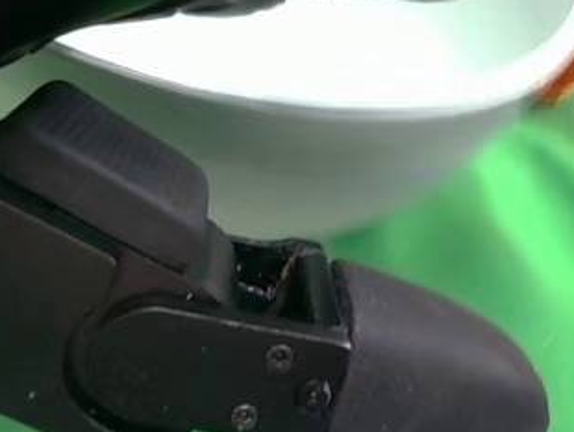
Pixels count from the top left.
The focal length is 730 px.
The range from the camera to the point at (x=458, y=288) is 9.8 in.
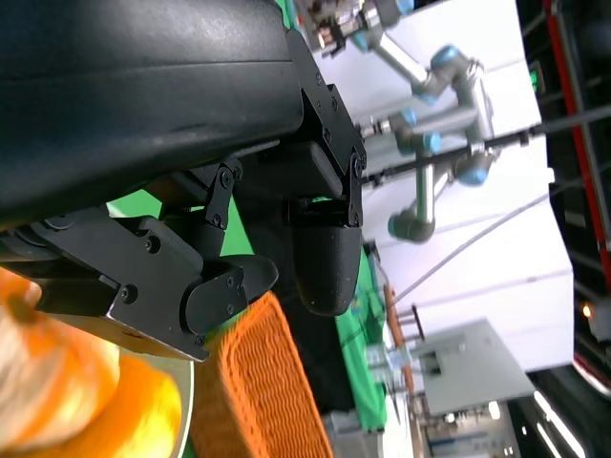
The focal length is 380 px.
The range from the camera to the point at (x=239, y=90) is 3.0 in.
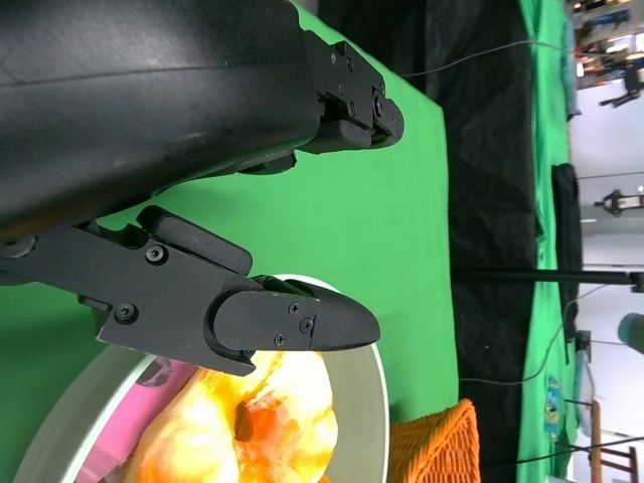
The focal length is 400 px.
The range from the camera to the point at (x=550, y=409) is 34.7 in.
